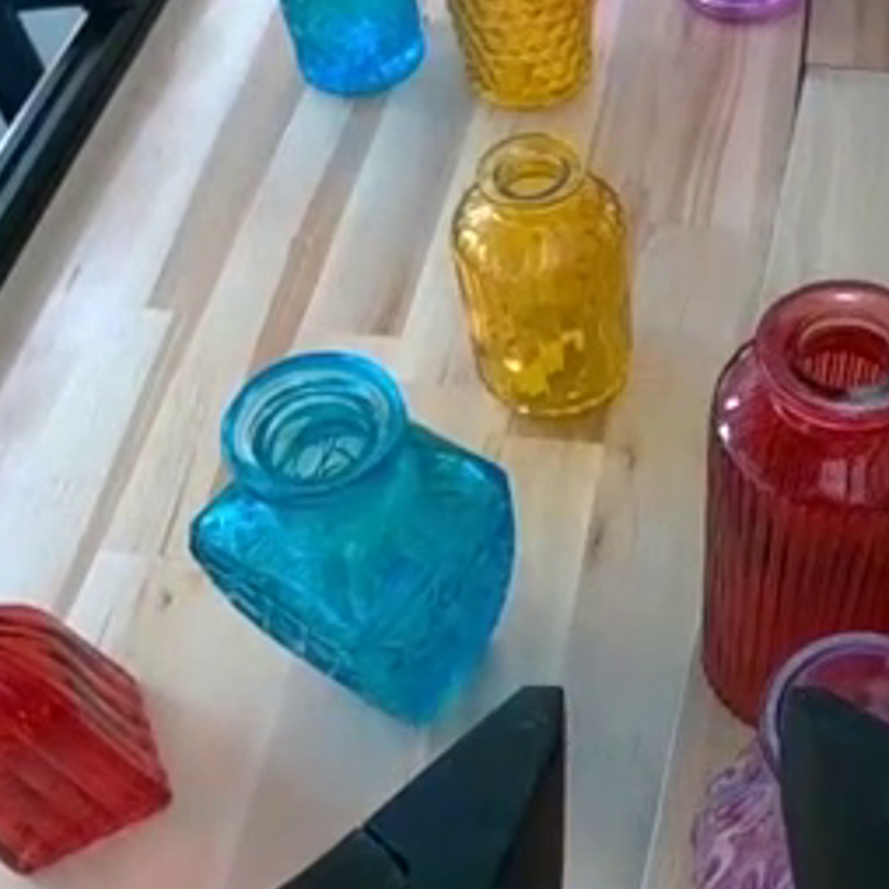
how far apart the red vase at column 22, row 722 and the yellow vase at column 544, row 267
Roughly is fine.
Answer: 8 inches
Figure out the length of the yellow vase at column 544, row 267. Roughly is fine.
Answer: 4 inches
